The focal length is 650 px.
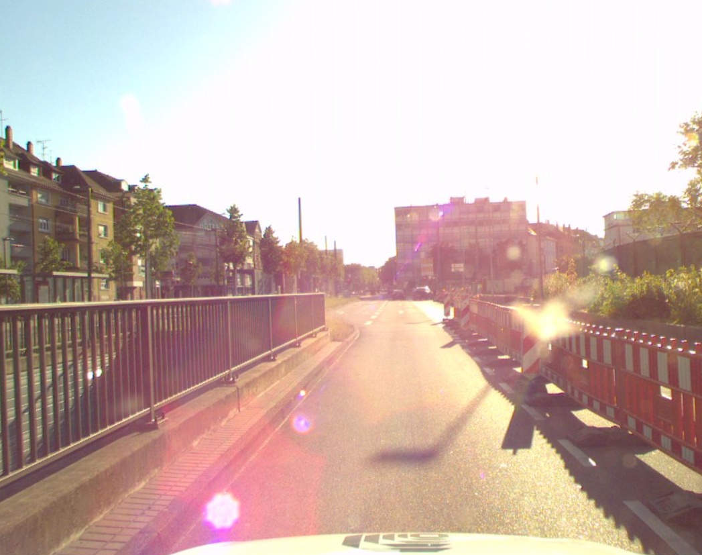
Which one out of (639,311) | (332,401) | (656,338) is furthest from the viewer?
(639,311)

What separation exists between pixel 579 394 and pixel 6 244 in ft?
240

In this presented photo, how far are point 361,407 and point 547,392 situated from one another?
2492mm

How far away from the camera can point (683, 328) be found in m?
11.1

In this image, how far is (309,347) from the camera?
13296 millimetres

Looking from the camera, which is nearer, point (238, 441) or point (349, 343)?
point (238, 441)

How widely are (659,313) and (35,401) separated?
12649 mm

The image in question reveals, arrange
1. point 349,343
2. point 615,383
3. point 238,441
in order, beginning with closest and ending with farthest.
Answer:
point 238,441, point 615,383, point 349,343

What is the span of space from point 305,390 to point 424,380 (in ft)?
7.27

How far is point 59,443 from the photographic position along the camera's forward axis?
13.3 feet

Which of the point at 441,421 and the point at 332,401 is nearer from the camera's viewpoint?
the point at 441,421

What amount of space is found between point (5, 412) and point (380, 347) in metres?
14.0

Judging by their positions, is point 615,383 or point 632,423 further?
point 615,383

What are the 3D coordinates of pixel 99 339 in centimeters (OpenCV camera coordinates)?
(-172, 42, 459)

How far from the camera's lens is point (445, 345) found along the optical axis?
17148mm

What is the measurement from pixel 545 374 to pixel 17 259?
7533cm

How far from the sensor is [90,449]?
14.9 ft

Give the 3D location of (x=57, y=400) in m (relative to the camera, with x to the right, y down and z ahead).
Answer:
(-1.77, 0.75, 4.06)

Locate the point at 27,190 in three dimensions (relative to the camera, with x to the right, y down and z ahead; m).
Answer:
(-35.62, -9.51, 74.53)

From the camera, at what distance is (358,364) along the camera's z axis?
13.3 m

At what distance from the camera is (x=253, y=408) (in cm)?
768

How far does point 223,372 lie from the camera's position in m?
7.58

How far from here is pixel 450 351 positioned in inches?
609
